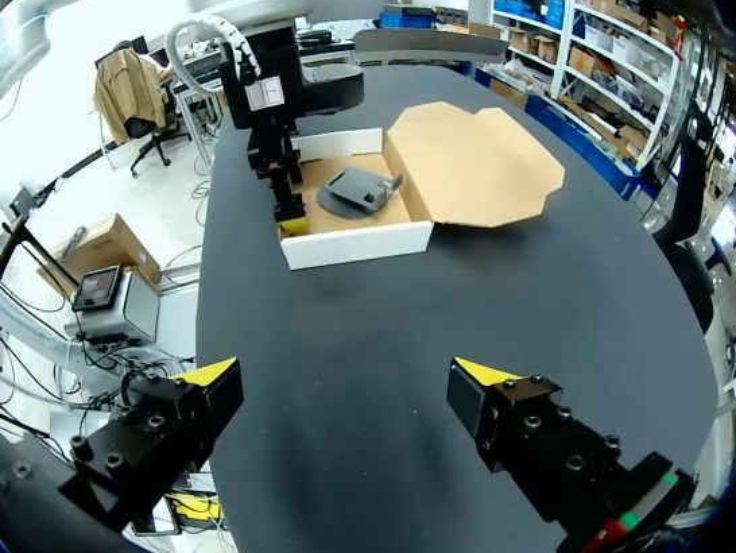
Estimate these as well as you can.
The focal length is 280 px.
(1) What's farther from the viewpoint: the spot at pixel [130, 279] or the spot at pixel [216, 54]? Answer in a sentence.
Solution: Of the pair the spot at pixel [130, 279] and the spot at pixel [216, 54], the one farther out is the spot at pixel [216, 54].
(2) how far away is the spot at pixel [442, 421] from the camera in this shot
Answer in a sentence.
Solution: The photo places the spot at pixel [442, 421] at a depth of 195 millimeters.
(3) Give the depth of the spot at pixel [283, 157] relative to the camera. Answer in a sentence.
Solution: The camera depth at the spot at pixel [283, 157] is 216 millimeters.
(4) Estimate the distance between the camera and the spot at pixel [467, 354]. Answer in a sentence.
Solution: The spot at pixel [467, 354] lies at roughly 226 millimeters from the camera.
(5) please estimate depth for the spot at pixel [212, 344]
Answer in a sentence.
Solution: The distance between the lens and the spot at pixel [212, 344] is 227 millimeters.
(6) In this photo, does the spot at pixel [452, 97] lie less than 1000 millimeters from the point the shot was taken from?
Solution: yes
